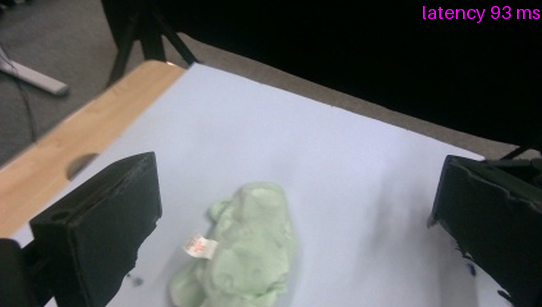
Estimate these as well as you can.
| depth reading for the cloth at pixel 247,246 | 23.8 cm |
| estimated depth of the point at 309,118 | 44.0 cm |
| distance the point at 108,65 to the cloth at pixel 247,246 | 157.1 cm |
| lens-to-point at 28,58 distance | 140.5 cm |
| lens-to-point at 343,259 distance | 29.9 cm |
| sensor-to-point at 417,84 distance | 105.3 cm |
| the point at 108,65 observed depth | 145.1 cm |
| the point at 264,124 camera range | 41.8 cm |
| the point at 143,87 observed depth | 46.7 cm |
